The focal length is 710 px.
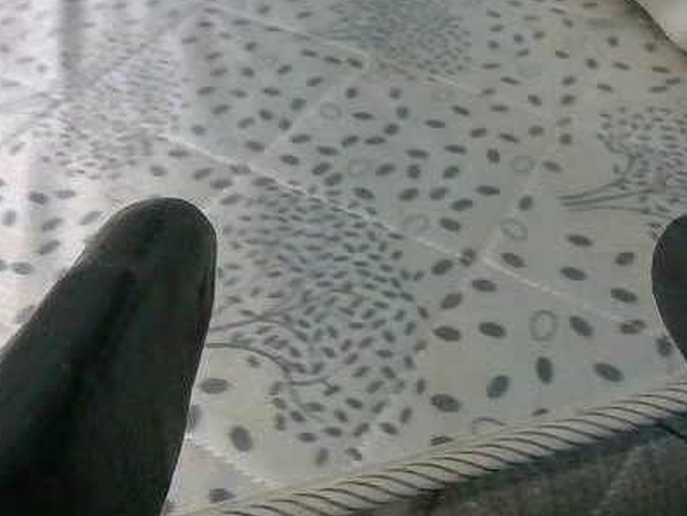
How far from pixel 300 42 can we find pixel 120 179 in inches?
4.45

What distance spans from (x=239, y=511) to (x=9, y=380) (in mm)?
145

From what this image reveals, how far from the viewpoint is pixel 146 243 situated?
0.085 meters

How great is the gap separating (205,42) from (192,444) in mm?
205

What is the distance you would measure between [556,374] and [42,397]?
0.180 metres

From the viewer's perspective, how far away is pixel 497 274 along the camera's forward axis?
240 mm

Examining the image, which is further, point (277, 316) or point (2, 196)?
point (2, 196)

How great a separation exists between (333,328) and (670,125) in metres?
0.172

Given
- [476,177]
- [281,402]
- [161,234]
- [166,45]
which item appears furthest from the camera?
[166,45]

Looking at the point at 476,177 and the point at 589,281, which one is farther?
the point at 476,177

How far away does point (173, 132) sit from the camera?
29.8cm

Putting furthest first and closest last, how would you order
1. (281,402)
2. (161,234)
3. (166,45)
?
(166,45), (281,402), (161,234)

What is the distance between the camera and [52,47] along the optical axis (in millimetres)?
347

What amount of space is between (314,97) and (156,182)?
0.078 m

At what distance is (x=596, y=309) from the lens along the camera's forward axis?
22.9 centimetres

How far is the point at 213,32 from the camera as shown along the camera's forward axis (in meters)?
0.346

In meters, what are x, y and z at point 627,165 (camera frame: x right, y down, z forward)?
(0.114, -0.037, 0.272)

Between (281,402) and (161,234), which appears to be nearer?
(161,234)

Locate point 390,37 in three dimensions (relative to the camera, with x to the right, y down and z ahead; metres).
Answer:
(0.023, -0.109, 0.339)

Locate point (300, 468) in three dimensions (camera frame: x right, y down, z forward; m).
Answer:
(-0.012, 0.059, 0.206)

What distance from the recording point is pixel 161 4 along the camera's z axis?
366 millimetres

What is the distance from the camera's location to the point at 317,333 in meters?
0.231

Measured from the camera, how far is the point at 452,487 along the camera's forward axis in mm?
203
